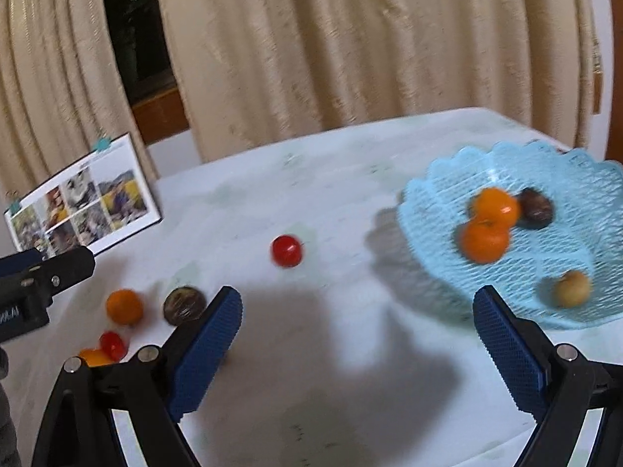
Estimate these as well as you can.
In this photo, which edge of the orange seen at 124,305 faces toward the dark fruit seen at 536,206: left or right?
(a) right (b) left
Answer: a
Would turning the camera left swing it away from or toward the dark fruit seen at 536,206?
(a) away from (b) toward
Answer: a
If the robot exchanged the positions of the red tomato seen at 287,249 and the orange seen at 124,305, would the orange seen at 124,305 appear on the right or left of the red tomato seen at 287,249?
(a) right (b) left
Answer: a
